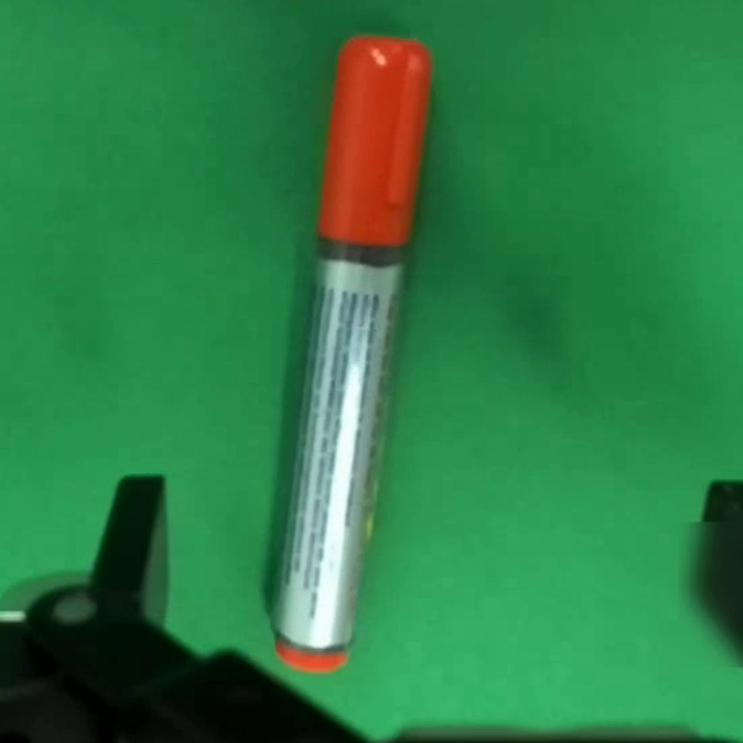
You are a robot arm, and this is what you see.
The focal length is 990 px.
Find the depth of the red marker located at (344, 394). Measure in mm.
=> roughly 196mm
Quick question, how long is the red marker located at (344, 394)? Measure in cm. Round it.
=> roughly 13cm
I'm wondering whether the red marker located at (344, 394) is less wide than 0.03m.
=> yes
